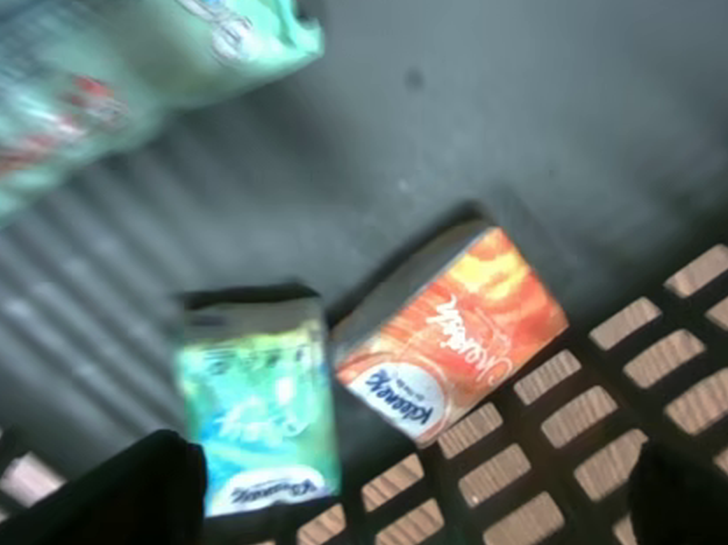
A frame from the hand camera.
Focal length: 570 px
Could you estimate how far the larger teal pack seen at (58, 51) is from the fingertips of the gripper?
134 mm.

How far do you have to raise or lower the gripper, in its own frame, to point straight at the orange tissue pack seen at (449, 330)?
Down: 37 mm.

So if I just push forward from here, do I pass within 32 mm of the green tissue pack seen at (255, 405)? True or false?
False.

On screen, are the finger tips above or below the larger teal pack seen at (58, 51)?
Below.

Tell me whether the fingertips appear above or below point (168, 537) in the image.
Above.

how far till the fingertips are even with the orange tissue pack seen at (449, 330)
99 mm.

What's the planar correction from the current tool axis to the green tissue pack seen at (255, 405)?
Left: 52 mm, down: 56 mm.

